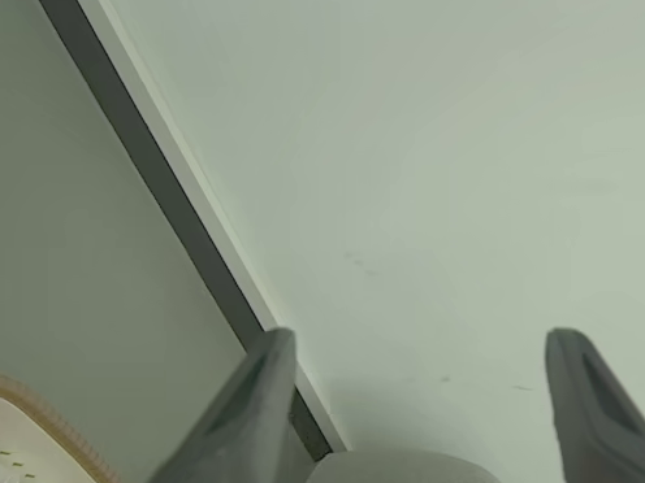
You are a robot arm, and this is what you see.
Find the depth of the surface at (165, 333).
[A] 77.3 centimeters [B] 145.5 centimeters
[A]
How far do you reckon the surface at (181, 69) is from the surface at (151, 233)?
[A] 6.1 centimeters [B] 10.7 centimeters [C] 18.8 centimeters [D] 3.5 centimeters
[C]
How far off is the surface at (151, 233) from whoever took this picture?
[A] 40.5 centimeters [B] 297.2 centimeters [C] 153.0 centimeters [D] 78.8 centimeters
[D]
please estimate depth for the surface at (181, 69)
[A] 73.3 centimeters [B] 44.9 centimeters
[A]
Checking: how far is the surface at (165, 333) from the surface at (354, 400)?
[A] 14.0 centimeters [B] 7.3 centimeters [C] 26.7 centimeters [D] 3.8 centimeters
[C]
